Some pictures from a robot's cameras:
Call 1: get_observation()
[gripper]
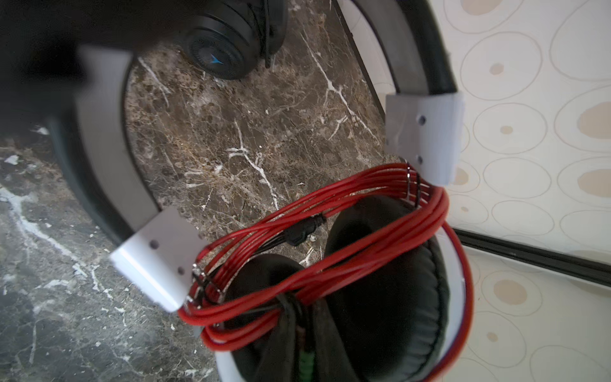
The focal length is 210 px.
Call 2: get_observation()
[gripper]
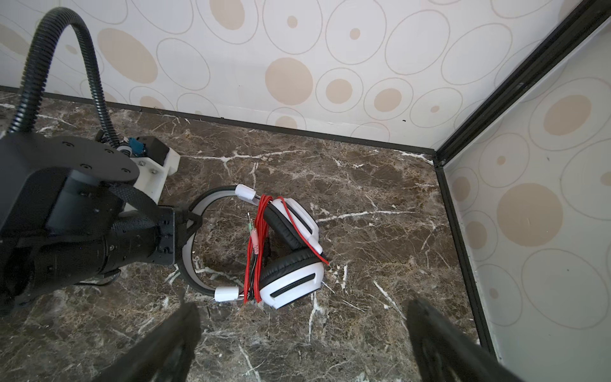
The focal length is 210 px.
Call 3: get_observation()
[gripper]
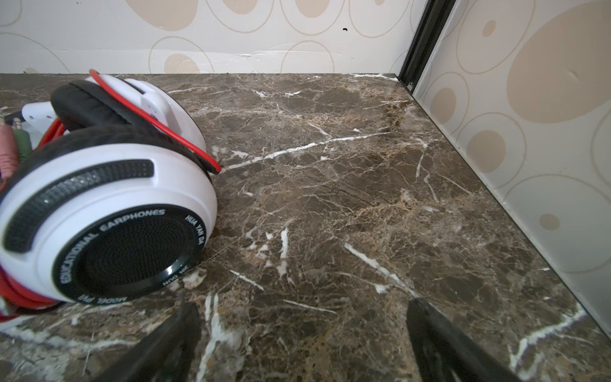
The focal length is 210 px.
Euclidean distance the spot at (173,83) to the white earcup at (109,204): 29 cm
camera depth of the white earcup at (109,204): 10 cm
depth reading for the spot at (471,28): 32 cm
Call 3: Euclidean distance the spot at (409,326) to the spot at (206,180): 14 cm
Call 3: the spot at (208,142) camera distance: 25 cm
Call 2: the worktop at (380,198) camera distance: 47 cm
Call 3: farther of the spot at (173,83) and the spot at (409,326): the spot at (173,83)
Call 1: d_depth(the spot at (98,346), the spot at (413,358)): 19 cm
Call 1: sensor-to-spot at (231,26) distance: 24 cm
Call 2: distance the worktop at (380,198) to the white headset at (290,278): 28 cm
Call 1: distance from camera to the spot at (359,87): 47 cm
